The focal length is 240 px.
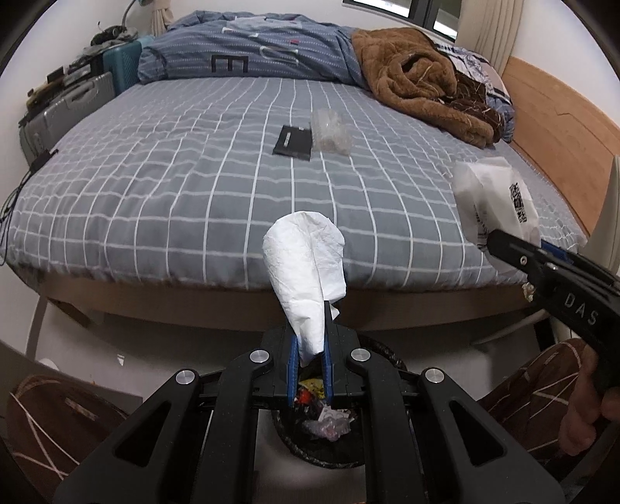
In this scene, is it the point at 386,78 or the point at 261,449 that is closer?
the point at 261,449

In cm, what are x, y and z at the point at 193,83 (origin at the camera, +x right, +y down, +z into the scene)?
(-43.2, -64.4, 65.1)

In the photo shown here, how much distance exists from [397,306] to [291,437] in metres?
0.302

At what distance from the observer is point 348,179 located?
323 mm

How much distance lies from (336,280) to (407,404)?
0.080m

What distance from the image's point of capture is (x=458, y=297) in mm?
377

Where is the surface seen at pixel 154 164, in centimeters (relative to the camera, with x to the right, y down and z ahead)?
(-23.7, -13.8, 29.2)

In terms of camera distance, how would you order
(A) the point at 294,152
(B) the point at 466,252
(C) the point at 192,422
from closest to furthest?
(C) the point at 192,422, (B) the point at 466,252, (A) the point at 294,152

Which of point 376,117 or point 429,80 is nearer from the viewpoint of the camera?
point 376,117

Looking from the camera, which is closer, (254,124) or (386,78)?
(254,124)

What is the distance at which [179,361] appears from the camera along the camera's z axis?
1.941ft

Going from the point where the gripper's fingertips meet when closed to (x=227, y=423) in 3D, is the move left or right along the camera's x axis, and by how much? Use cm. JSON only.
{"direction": "left", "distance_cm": 2.0}

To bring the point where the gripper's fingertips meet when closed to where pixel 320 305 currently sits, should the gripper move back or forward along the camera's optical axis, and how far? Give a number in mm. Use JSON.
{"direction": "back", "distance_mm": 31}

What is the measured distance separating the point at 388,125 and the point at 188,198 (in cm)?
51.6

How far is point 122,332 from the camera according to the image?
598 mm

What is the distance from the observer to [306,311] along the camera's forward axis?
0.309 feet

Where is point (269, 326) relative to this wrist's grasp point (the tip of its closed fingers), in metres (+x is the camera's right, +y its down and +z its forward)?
(-0.071, 0.096, 0.286)

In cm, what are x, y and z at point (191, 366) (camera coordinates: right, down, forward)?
(-34.5, 33.3, 59.0)

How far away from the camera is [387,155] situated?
402 mm

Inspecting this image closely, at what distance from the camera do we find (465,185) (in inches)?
5.08

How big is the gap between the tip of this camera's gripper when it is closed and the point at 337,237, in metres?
0.049

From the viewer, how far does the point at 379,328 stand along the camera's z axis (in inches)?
18.35

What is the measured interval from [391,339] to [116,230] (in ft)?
2.576

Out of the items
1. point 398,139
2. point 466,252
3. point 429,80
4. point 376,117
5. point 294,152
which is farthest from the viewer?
point 429,80

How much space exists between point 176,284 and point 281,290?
223mm

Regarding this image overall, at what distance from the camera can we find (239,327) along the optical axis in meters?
0.422

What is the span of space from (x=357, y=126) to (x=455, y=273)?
0.376 m
